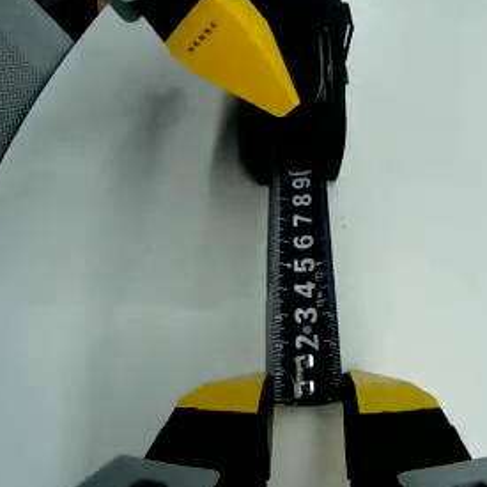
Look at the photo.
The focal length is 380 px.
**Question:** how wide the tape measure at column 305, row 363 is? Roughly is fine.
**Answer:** 23mm

